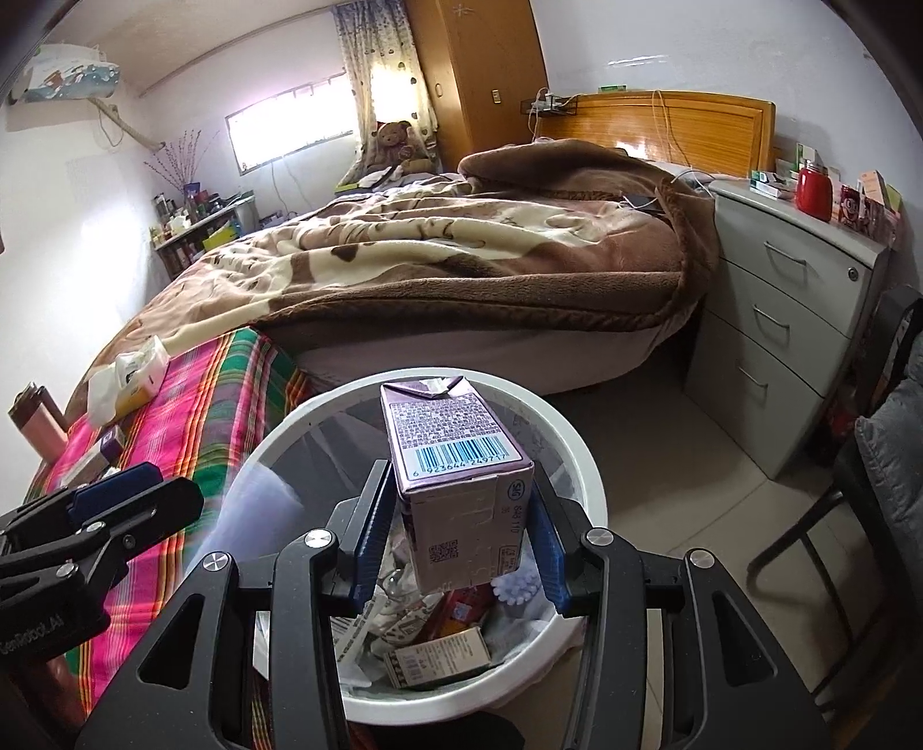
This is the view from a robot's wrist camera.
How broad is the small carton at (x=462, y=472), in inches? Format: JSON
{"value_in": 1.5}

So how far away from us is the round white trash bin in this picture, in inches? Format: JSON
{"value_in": 8.6}

